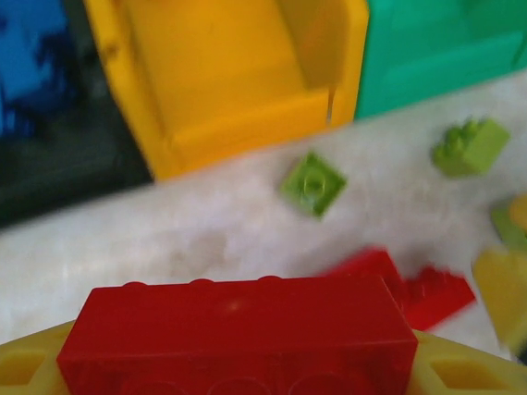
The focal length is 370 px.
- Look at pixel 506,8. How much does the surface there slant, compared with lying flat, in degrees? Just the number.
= 84
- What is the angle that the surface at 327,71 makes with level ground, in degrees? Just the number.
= 89
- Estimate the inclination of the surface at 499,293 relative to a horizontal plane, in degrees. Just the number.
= 84
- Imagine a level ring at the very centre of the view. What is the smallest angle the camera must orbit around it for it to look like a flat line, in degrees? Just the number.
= 82
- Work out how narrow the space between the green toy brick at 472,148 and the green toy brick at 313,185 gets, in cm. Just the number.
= 6.9
